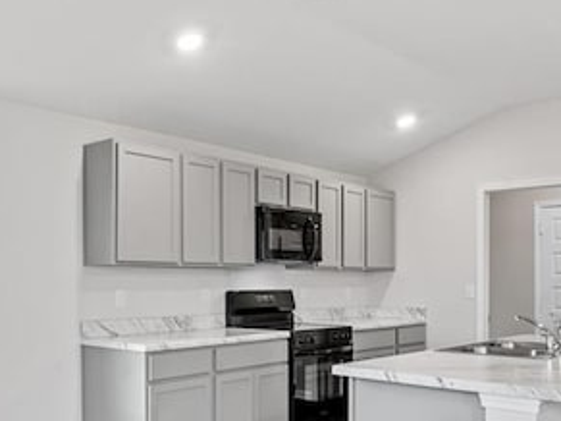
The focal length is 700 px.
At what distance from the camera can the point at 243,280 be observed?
5307mm

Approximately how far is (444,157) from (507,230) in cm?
140

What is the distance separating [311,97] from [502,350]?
2.18m

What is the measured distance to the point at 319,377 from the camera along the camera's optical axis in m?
5.03

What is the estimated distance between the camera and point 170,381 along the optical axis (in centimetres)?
389

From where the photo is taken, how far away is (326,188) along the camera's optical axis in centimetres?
576

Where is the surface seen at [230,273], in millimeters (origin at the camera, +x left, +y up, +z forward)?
(387, -480, 5245)

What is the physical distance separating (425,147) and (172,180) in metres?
2.76

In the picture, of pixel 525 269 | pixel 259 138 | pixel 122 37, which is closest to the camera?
pixel 122 37

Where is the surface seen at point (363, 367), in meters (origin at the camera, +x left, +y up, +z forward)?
(-0.33, -0.64, 2.81)

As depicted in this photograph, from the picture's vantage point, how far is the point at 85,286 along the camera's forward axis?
425 cm

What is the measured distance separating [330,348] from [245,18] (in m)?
2.54

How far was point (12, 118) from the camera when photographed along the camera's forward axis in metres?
3.96

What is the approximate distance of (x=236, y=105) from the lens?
4.67 meters

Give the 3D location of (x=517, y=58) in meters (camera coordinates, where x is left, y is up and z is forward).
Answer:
(-1.47, 0.93, 4.62)

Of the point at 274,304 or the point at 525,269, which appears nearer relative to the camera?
the point at 274,304

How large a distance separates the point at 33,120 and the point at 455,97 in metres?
3.09

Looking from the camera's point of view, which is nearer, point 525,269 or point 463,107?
point 463,107

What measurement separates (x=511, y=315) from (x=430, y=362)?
4.44 metres

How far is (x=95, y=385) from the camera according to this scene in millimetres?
4088

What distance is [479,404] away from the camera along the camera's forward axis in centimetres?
256

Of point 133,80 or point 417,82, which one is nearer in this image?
point 133,80

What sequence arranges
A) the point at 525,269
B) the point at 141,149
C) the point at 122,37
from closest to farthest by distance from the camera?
the point at 122,37
the point at 141,149
the point at 525,269
